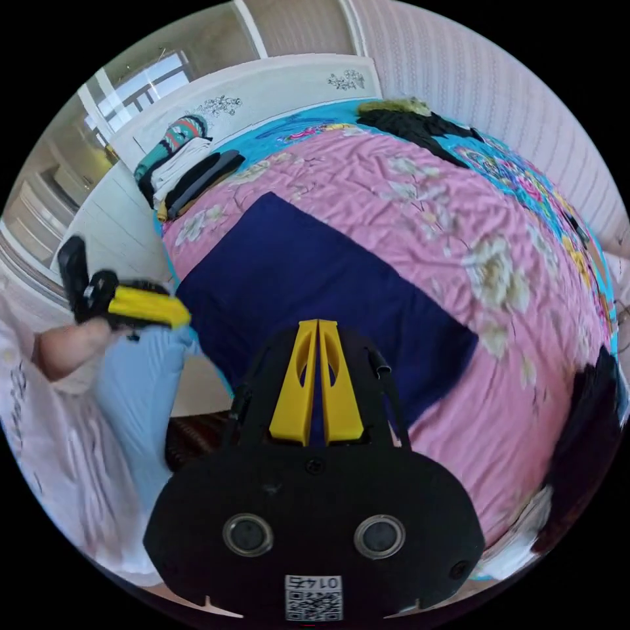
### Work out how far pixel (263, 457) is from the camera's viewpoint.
45 mm.

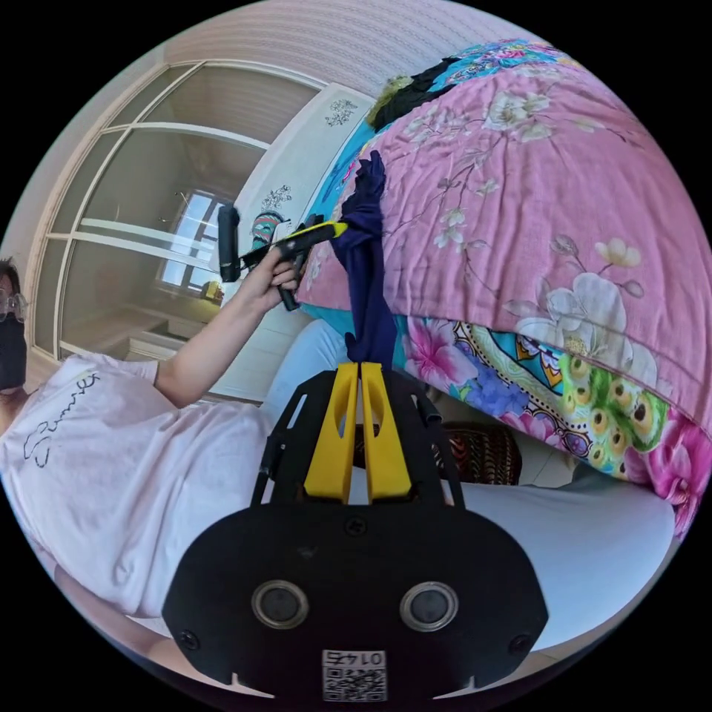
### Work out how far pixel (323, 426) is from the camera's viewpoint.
80 mm.

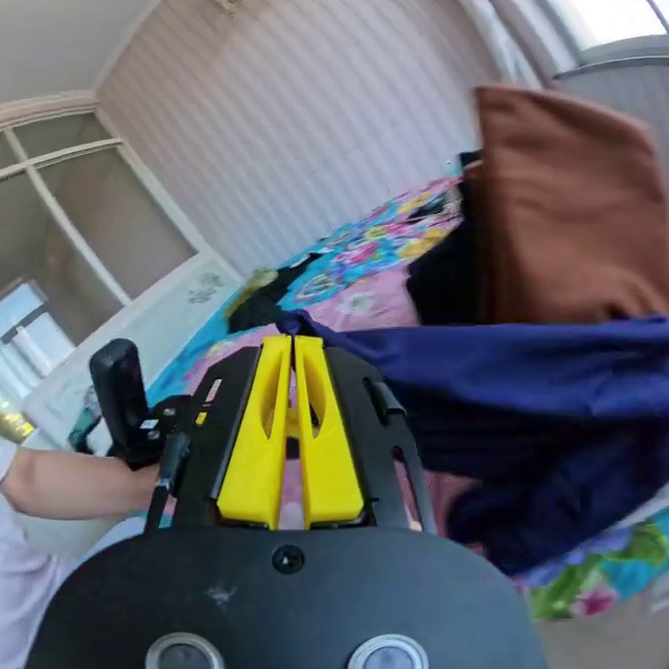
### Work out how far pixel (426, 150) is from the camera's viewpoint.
1612 mm.

